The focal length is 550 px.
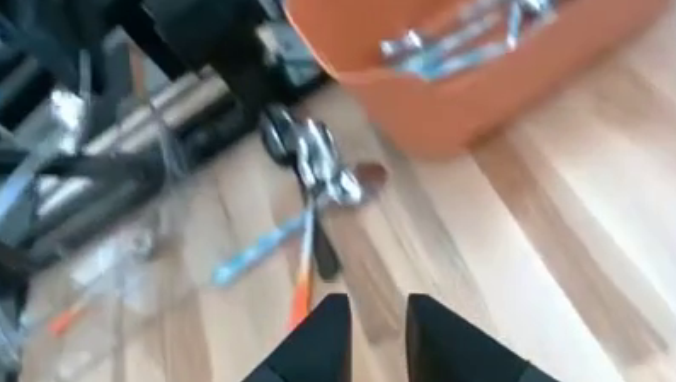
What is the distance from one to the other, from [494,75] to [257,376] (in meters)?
0.360

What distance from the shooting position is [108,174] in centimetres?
58.9

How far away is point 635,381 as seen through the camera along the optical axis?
30.0 cm

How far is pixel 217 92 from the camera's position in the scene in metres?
0.624

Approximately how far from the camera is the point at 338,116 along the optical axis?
547 millimetres

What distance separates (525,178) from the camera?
40.8 centimetres

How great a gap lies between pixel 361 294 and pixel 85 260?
0.355m

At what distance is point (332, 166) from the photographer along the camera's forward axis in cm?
48.8

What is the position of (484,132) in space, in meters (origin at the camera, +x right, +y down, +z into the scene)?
(0.115, -0.046, 0.442)

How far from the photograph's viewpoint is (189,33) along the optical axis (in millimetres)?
491

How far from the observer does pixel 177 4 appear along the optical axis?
47.9 centimetres

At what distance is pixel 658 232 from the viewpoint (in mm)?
341

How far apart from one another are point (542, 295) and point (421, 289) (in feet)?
0.271

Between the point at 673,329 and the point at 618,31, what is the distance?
225 mm

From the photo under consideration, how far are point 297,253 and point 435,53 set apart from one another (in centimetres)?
22.0

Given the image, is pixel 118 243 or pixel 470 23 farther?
pixel 118 243

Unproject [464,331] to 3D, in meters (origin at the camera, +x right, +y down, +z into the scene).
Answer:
(0.020, 0.022, 0.086)

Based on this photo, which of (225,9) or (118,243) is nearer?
(225,9)

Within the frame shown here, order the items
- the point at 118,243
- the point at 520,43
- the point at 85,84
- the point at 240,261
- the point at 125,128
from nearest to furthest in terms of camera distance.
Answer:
the point at 85,84 → the point at 520,43 → the point at 240,261 → the point at 118,243 → the point at 125,128

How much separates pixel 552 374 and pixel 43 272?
56.5 cm

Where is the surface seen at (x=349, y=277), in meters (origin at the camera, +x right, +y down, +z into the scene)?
(0.009, 0.068, 0.429)

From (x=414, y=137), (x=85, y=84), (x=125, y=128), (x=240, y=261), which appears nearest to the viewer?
(x=85, y=84)
